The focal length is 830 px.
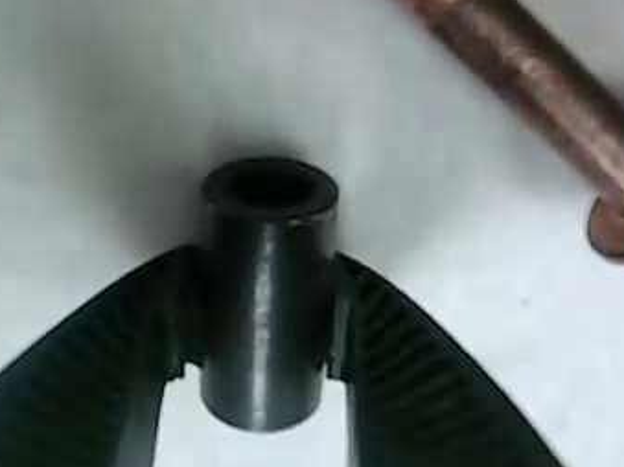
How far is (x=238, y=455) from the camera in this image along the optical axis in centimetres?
13.7

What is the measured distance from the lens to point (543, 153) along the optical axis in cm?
11.0

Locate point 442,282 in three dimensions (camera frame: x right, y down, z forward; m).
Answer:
(0.019, 0.007, 0.120)

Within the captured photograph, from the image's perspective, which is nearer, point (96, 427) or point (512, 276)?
point (96, 427)

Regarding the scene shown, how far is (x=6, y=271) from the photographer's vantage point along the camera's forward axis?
118mm

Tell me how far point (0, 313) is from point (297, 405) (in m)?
0.045

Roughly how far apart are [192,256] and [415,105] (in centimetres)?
3.8

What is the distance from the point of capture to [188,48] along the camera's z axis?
0.333ft

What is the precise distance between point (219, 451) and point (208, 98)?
0.061 m

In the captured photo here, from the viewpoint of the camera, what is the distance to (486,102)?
106 millimetres

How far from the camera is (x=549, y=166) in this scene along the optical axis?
0.111 meters

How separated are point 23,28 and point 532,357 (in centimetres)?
8.6

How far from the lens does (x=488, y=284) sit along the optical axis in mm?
120

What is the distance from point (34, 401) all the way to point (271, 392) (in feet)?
0.111

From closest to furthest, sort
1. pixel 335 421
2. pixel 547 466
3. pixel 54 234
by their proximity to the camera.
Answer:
pixel 547 466 < pixel 54 234 < pixel 335 421

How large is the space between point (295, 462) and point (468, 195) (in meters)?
0.054

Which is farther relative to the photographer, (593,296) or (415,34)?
(593,296)

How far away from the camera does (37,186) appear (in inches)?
4.37

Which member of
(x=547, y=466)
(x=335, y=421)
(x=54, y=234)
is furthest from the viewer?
(x=335, y=421)

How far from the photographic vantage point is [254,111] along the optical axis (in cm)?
10.6

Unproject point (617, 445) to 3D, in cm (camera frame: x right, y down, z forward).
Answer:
(4.8, 3.3, 13.6)

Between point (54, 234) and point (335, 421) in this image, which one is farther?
point (335, 421)

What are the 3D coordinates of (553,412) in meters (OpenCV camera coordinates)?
(0.037, 0.027, 0.132)
